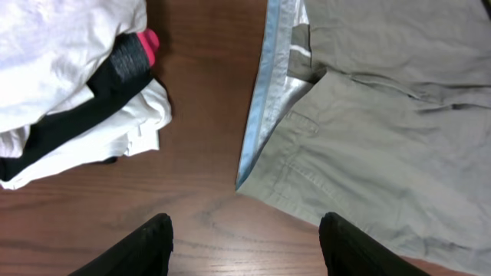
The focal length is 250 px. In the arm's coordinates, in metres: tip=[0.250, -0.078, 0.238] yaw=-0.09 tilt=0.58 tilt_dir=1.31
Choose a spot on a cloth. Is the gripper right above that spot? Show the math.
Cloth: pixel (58, 33)
Spot straight below the gripper: (226, 183)
Offset right in the picture ≈ -0.155 m
Offset up in the picture ≈ 0.138 m
Picture right, in the arm's axes = (cos(yaw), sin(yaw)) = (cos(-0.09), sin(-0.09)) = (0.996, -0.090)
Picture up, in the arm's axes = (-sin(yaw), cos(yaw)) = (0.090, 0.996)
Move = offset right × picture right + offset up × picture up = -0.155 × (0.996, -0.090) + 0.138 × (0.090, 0.996) = (-0.142, 0.151) m
New position = tip + move = (0.250, -0.078) + (-0.142, 0.151) = (0.108, 0.073) m
Length of the move = √((-0.142)² + 0.151²) = 0.207 m
Lined up (within 0.02 m)? 0.207 ≥ 0.02, so no
